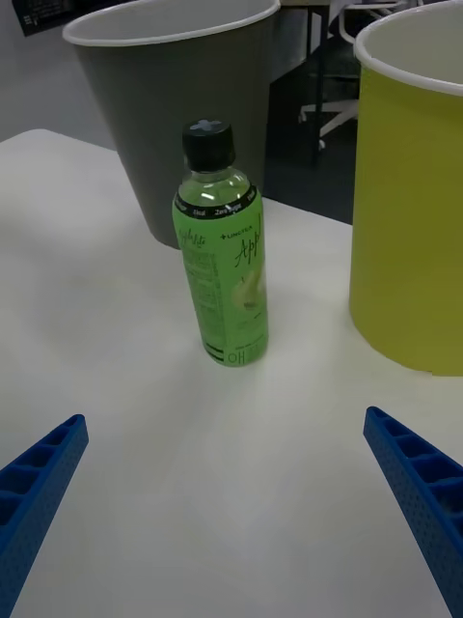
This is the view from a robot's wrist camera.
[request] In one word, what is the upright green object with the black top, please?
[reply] Bottle
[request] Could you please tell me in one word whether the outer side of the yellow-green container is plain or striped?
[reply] Plain
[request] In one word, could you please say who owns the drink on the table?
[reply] Unknown
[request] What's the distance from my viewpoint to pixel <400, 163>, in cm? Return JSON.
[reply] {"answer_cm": 22.2}
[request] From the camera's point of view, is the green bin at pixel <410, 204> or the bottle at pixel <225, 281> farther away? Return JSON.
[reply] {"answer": "bottle"}
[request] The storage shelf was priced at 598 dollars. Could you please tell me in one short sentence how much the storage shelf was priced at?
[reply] The storage shelf was priced at 598 dollars.
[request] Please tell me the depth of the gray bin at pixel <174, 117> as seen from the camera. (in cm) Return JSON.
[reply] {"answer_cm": 34.7}
